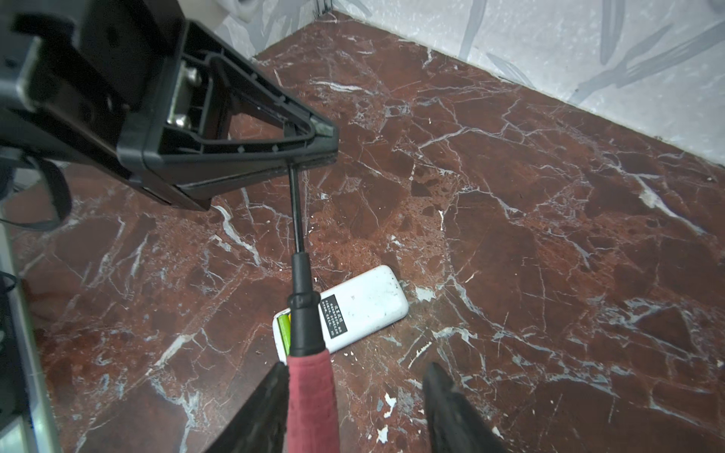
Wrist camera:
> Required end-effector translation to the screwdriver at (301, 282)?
Left 0.9 inches; up 0.6 inches; forward 1.2 inches.
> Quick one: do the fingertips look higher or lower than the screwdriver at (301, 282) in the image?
Lower.
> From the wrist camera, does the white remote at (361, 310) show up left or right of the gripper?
Right.
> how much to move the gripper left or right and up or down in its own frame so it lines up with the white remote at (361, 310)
Right 0.4 inches; down 3.7 inches.
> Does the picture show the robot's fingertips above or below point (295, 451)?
Above.
